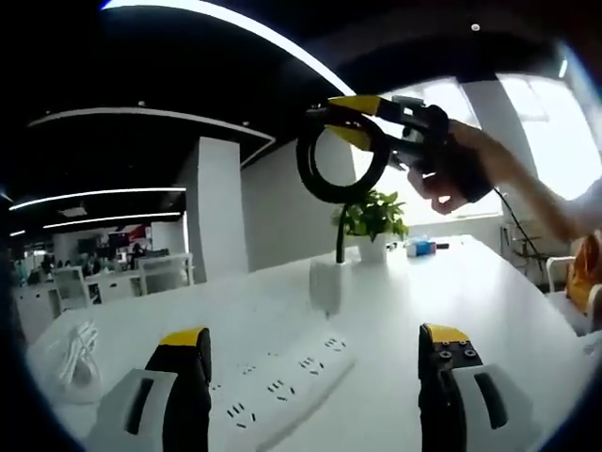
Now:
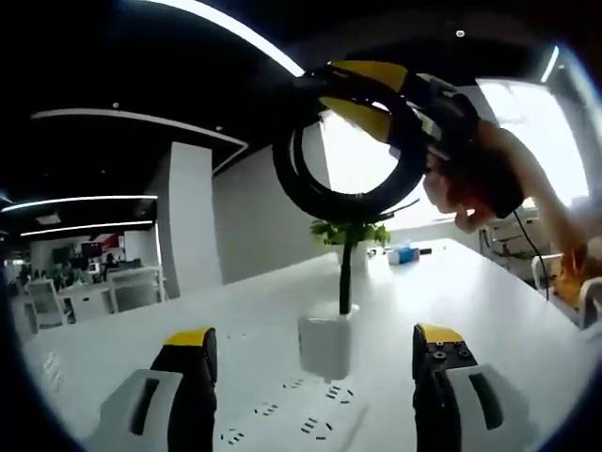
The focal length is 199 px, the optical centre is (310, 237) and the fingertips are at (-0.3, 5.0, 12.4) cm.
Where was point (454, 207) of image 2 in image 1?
[429, 196]
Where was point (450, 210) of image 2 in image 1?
[427, 198]
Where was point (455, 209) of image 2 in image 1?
[430, 197]
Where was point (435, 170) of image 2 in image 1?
[413, 168]
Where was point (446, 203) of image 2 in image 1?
[423, 193]
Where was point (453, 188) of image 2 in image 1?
[430, 182]
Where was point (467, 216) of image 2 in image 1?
[440, 202]
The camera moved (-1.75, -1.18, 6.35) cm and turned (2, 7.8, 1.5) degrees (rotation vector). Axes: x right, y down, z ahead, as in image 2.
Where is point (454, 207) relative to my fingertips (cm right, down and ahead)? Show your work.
In image 1: (429, 196)
Lens distortion: too large to triangulate
Depth ≈ 13.5 cm
Right of the camera ≈ 12.2 cm
Down from the camera ≈ -2.5 cm
From the fingertips = (right, down, depth) - fingertips = (12.2, -2.5, 13.5) - (-0.3, 5.0, 12.4) = (12.5, -7.5, 1.1) cm
Between the fingers? no
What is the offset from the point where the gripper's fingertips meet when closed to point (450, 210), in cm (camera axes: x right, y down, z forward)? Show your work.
In image 1: (427, 198)
Lens distortion: too large to triangulate
Depth ≈ 14.0 cm
Right of the camera ≈ 12.0 cm
Down from the camera ≈ -2.3 cm
From the fingertips = (right, down, depth) - fingertips = (12.0, -2.3, 14.0) - (-0.3, 5.0, 12.4) = (12.3, -7.3, 1.6) cm
Between the fingers? no
